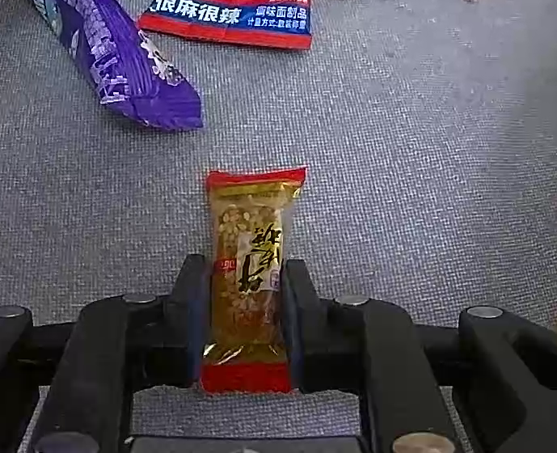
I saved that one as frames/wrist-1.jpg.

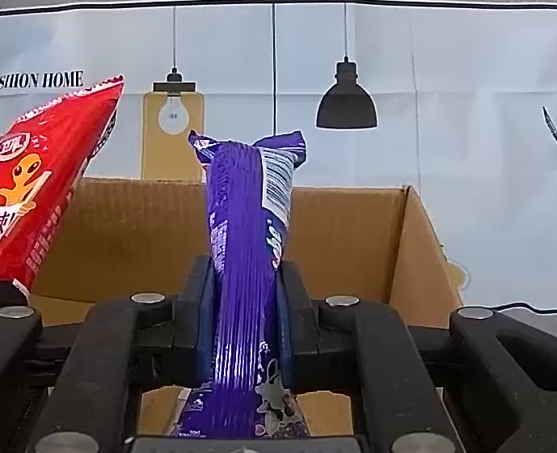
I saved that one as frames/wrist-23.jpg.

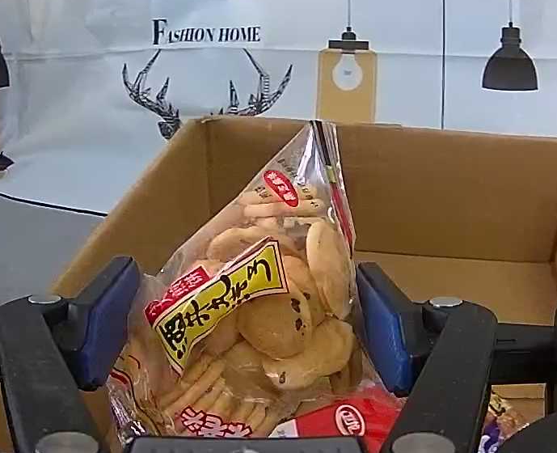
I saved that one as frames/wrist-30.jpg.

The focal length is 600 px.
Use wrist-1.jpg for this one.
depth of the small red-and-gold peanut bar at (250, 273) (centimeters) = 14
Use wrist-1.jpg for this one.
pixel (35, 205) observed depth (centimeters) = 18
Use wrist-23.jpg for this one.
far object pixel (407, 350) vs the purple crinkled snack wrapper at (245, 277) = purple crinkled snack wrapper at (245, 277)
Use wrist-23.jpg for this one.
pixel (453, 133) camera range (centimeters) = 56
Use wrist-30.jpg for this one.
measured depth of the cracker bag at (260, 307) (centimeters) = 13
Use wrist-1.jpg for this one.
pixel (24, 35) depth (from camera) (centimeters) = 21
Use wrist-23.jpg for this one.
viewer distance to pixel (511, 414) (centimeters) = 7
